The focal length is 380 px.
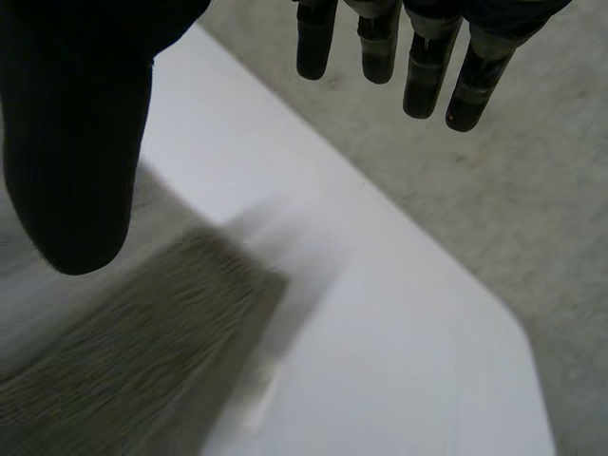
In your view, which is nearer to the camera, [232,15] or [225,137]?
[225,137]

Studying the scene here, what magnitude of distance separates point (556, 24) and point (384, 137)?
0.739 ft

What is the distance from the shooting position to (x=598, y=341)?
1.676ft

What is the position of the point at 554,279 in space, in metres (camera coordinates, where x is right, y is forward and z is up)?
(0.345, 0.505, -0.075)

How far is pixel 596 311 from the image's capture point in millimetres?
498

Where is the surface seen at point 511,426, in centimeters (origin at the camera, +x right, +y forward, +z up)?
(19.4, 34.0, -18.5)

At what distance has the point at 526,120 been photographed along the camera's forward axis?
45.4 centimetres

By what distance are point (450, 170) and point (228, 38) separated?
0.38 meters

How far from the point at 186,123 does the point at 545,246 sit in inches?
18.66

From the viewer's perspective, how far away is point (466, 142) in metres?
0.49

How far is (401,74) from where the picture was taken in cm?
48.8

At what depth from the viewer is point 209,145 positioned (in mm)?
359

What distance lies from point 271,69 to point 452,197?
12.63 inches

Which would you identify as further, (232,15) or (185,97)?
(232,15)

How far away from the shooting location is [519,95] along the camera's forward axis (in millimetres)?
448

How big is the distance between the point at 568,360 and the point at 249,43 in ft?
2.15

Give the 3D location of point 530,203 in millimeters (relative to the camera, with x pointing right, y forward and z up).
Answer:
(300, 484, 28)

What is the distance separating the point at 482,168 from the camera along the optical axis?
0.49 meters

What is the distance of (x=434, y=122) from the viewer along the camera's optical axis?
0.49m

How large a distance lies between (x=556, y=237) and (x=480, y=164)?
0.14 m
